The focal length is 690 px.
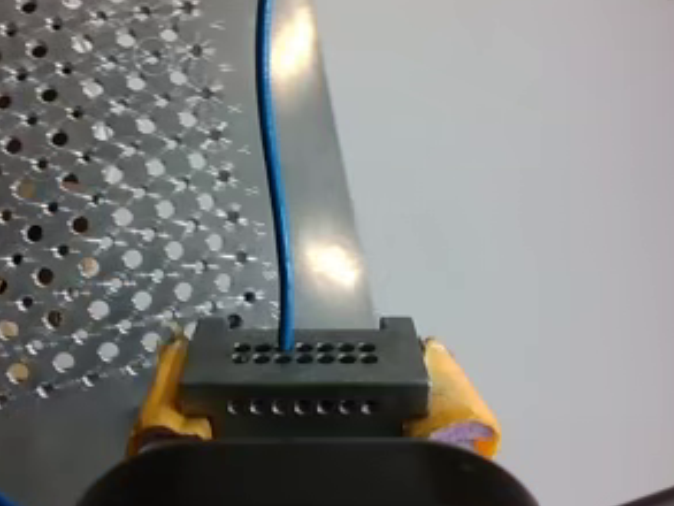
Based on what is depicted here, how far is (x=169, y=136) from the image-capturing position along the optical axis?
1.066 ft

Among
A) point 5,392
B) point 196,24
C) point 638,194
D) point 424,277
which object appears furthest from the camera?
point 638,194

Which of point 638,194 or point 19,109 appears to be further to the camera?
point 638,194

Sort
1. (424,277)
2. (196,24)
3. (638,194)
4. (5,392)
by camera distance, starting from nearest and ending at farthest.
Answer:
1. (5,392)
2. (196,24)
3. (424,277)
4. (638,194)

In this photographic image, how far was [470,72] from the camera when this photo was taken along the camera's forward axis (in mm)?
376

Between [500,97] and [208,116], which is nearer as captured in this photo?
[208,116]

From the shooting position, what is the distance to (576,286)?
1.299ft

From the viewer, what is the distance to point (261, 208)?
0.336m

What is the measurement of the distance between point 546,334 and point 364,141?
148mm

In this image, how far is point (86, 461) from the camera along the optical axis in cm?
31.0

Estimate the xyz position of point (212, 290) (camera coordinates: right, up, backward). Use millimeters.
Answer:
(-60, -18, -330)

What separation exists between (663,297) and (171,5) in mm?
314

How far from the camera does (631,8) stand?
406 millimetres

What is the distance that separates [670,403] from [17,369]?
1.180 ft

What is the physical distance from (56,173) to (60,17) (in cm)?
7.1

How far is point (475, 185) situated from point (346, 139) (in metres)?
0.076

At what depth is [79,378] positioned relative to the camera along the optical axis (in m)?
0.310

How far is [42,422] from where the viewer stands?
0.305 metres

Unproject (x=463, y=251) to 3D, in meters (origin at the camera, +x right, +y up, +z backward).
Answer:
(0.067, 0.001, -0.375)

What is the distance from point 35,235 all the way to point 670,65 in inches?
14.05

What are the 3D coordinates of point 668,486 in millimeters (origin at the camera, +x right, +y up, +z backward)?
(213, -151, -459)

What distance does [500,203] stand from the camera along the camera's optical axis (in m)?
0.382

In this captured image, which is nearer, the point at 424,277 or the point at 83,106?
the point at 83,106
